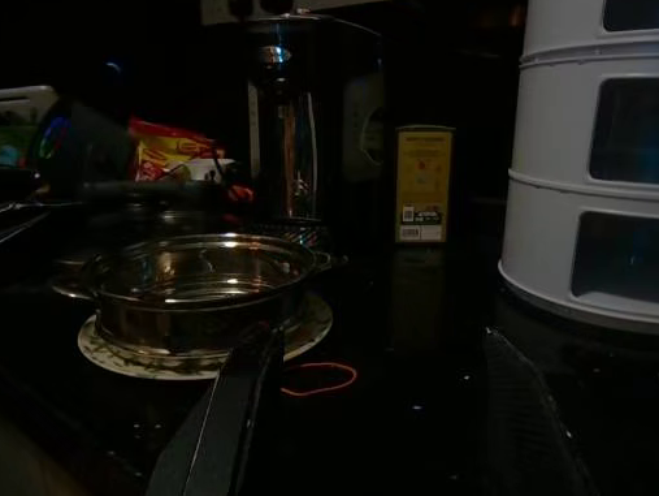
Camera-to-point at (525, 224) range (cm)? Round it. Number only.

47

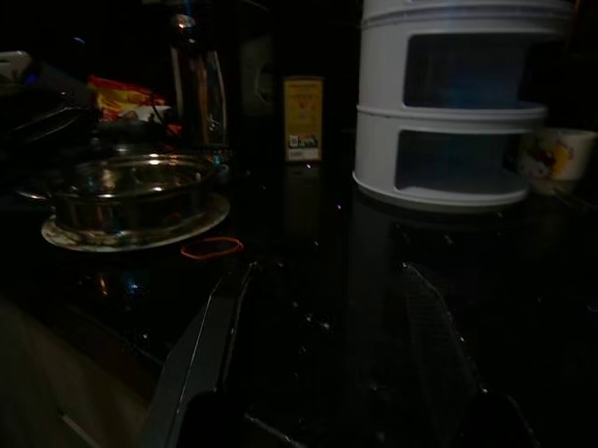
Camera-to-point at (125, 173) range (cm)? Round it. Number only.

45

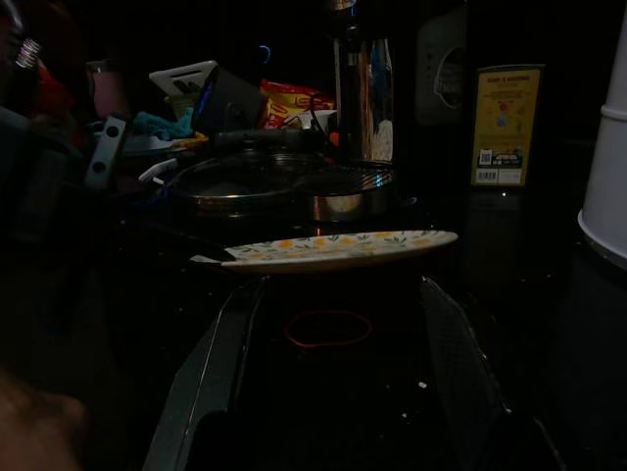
Camera-to-point at (602, 187) range (cm)? Round it. Number only.

31

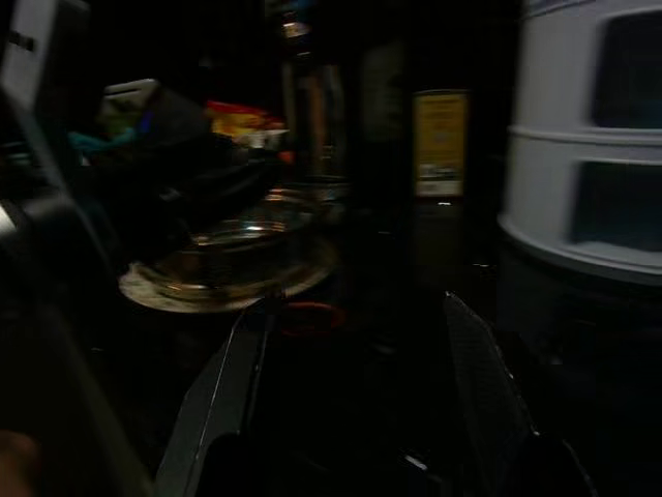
Camera-to-point at (446, 146) range (cm)? Round it. Number only.

57

